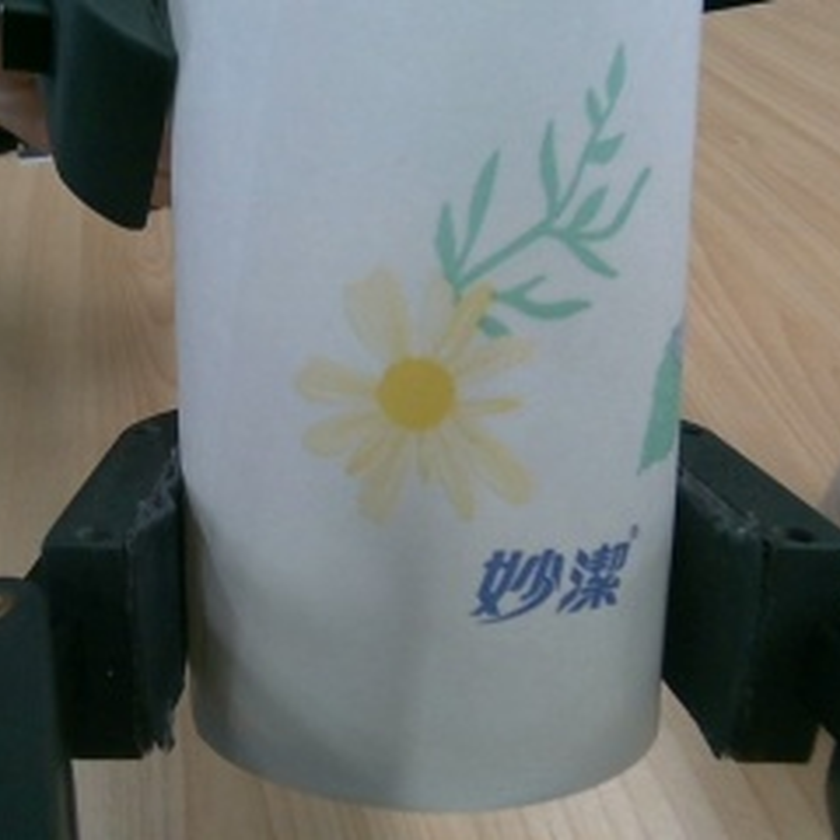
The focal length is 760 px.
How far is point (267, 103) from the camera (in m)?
0.064
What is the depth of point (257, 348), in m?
0.069
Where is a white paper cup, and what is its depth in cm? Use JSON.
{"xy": [432, 148], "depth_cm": 6.2}
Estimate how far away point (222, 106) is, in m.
0.067
